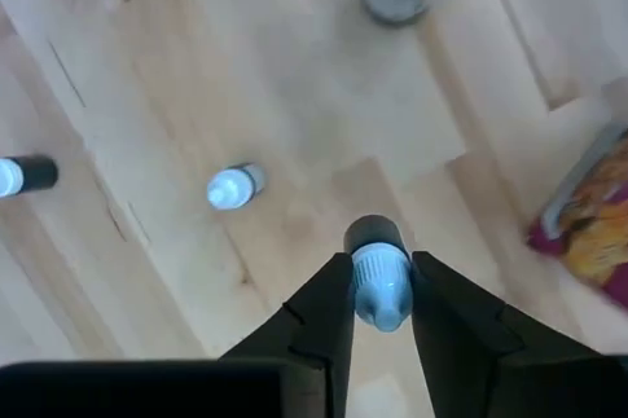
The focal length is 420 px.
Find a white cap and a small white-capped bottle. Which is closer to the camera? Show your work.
White cap: pixel (380, 259), depth ≈ 10.1 cm
Small white-capped bottle: pixel (238, 184), depth ≈ 18.3 cm
Compare the depths: 10.1 < 18.3
Closer to the camera: white cap
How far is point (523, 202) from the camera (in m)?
0.22
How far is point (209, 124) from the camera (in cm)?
21.5
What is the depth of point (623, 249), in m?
0.15
